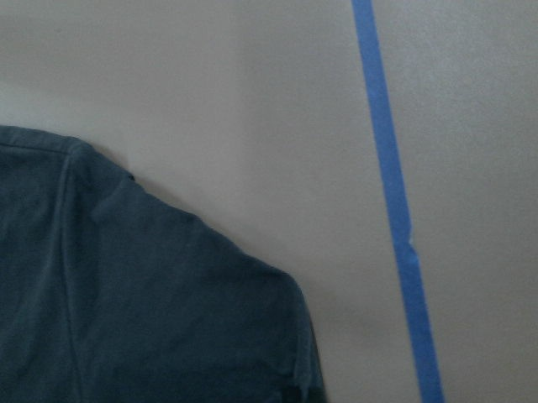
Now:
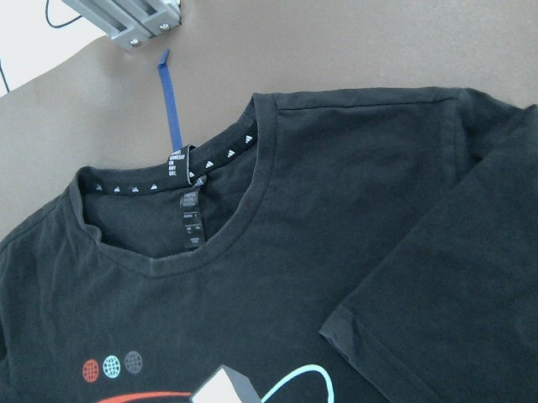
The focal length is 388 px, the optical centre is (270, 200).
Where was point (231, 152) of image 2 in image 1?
out of view
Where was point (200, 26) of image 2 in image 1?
out of view
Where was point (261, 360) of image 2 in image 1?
out of view
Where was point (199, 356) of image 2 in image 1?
out of view
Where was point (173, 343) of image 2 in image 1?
out of view
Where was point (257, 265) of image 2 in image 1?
out of view
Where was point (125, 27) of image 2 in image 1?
out of view
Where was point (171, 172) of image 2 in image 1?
out of view
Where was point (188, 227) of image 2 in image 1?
out of view
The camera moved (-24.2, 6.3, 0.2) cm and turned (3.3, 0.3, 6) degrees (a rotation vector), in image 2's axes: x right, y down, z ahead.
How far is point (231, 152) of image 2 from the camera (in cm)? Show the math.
Same point in image 1: out of view, so can't triangulate
Estimated depth ≈ 31.1 cm
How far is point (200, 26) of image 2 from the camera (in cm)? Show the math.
Same point in image 1: out of view, so can't triangulate
Estimated depth ≈ 34.2 cm
